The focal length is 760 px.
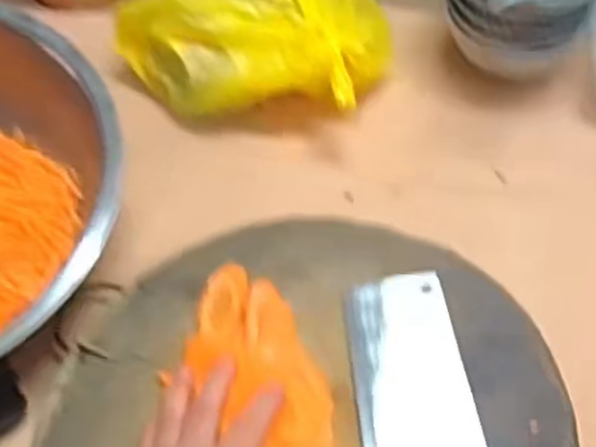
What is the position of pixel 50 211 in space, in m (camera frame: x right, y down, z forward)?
(-0.197, -0.011, 0.654)

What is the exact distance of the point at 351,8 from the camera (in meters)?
0.74

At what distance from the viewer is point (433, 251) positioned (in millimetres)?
607

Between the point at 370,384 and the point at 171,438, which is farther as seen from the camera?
the point at 370,384

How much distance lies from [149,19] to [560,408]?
1.666ft

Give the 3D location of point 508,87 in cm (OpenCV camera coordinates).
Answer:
(23.0, -14.8, 80.4)

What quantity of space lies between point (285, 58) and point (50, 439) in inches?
14.65

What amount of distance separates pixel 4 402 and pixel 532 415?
14.97 inches

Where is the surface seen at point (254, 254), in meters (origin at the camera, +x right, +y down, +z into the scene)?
(-0.032, 0.024, 0.608)

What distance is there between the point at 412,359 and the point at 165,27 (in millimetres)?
399

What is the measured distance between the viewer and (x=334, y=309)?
584mm

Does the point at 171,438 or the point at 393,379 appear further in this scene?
the point at 393,379

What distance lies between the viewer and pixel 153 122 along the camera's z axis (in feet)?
2.51

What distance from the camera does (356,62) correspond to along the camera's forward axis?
69.4 cm

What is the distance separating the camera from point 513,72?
0.81m

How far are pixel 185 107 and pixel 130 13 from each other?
0.327 feet

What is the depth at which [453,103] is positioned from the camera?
812mm

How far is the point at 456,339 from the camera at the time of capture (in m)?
0.55

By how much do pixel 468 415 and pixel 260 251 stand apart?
0.20 meters

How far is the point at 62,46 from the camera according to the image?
0.65 meters
